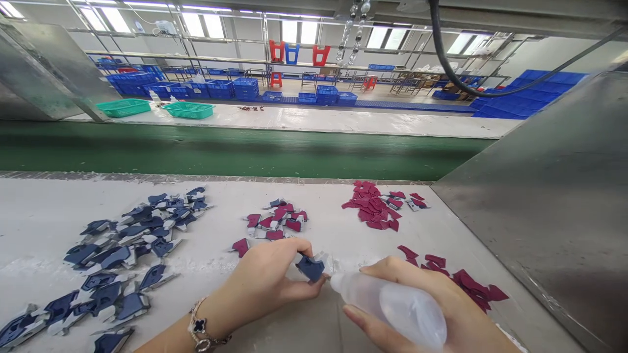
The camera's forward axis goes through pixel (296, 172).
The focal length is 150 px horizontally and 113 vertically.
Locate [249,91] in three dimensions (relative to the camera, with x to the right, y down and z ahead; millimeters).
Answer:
(-946, -2143, 3066)

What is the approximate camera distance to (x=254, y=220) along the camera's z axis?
333mm

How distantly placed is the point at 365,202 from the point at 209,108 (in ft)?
3.075

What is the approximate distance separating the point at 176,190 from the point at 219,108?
814 millimetres

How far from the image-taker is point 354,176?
19.74 inches

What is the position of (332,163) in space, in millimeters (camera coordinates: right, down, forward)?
(126, -45, 547)

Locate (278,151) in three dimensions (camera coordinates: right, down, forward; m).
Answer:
(-0.071, -0.106, 0.596)

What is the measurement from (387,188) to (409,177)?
0.470ft

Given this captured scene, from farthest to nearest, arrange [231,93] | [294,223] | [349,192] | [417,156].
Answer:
[231,93], [417,156], [349,192], [294,223]

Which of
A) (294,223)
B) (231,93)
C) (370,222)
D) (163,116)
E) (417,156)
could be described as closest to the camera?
(294,223)

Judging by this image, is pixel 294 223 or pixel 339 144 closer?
pixel 294 223

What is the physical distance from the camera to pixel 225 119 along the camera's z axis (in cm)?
82.3

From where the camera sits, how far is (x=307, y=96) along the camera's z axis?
3557mm

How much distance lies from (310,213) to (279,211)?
78mm

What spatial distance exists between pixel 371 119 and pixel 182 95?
424.1 centimetres

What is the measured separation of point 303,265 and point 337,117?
1.002m

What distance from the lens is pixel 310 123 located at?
0.836 metres

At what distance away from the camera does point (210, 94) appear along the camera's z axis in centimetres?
335.0

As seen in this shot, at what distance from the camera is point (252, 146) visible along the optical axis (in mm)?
616

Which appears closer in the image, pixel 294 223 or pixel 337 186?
pixel 294 223

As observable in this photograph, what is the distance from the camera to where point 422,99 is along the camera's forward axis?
5.326 m

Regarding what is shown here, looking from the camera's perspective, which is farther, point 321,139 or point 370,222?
point 321,139

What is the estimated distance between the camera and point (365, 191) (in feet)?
1.410
